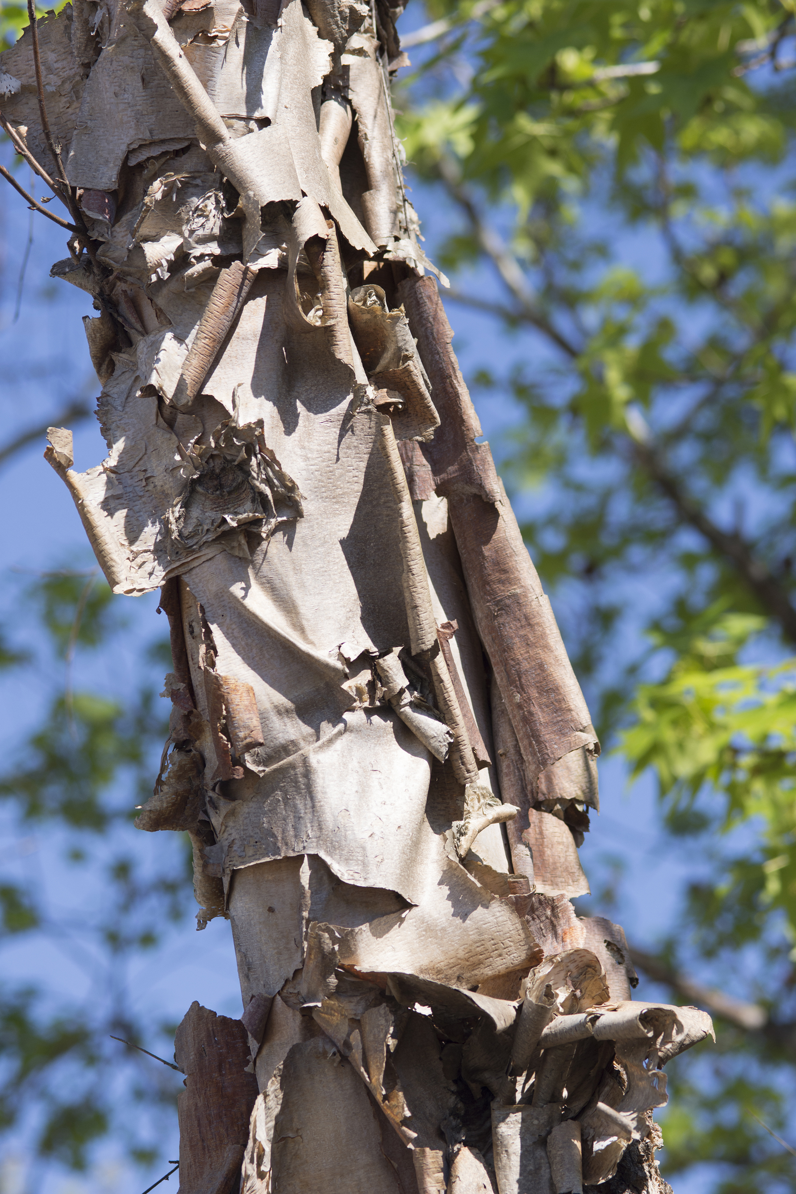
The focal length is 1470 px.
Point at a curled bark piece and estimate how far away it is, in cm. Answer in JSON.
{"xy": [496, 558], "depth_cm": 82.6}
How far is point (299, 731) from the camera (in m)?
0.751
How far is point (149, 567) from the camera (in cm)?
78.1
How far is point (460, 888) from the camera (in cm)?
73.3
